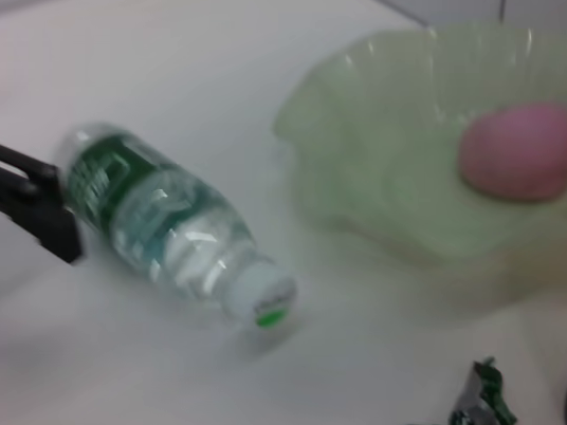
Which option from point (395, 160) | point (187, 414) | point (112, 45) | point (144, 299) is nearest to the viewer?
point (187, 414)

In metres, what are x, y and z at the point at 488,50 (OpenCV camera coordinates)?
(0.137, -0.108, 0.431)

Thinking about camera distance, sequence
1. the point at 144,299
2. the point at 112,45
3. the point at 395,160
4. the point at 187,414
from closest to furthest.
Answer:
the point at 187,414 < the point at 144,299 < the point at 395,160 < the point at 112,45

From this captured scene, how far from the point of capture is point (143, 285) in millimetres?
363

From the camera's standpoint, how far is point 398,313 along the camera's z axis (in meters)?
0.329

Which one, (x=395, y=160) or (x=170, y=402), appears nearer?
(x=170, y=402)

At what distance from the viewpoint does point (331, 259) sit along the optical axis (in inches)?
14.32

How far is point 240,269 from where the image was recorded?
1.005 feet

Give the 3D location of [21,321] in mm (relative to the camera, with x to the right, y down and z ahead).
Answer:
(-143, 60, 352)

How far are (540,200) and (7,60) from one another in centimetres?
48.1

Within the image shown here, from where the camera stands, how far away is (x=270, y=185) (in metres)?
0.419

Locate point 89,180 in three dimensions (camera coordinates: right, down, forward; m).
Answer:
(-0.108, -0.018, 0.357)

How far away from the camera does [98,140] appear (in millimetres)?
372

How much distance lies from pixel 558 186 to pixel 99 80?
1.237ft

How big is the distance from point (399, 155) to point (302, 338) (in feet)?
0.498

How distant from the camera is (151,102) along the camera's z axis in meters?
0.517

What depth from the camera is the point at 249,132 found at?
469 mm

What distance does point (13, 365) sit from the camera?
1.085ft

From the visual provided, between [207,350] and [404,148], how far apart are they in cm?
18.9

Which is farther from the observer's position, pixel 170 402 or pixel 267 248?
pixel 267 248

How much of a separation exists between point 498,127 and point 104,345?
0.803 feet

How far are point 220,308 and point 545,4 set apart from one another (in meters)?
0.301
